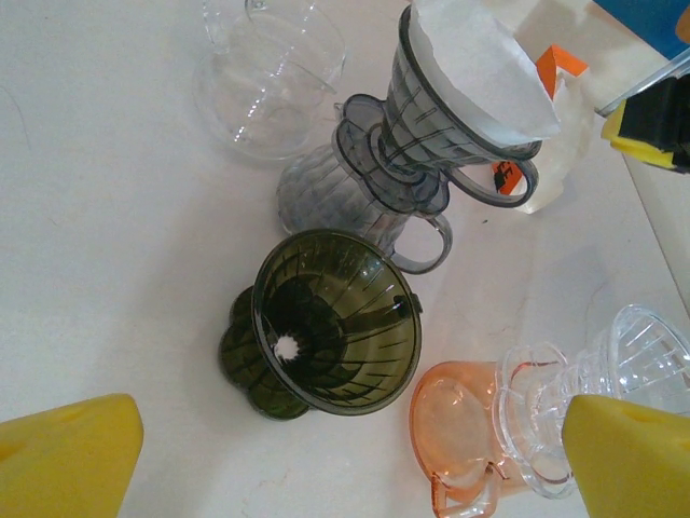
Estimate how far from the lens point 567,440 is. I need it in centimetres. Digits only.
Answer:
9.2
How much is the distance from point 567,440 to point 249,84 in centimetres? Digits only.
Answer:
36.8
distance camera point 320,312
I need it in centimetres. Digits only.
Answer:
28.9
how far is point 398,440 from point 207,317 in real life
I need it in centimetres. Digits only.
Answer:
16.5
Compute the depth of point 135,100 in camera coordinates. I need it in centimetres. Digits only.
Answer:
31.1
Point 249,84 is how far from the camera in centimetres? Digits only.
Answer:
37.5
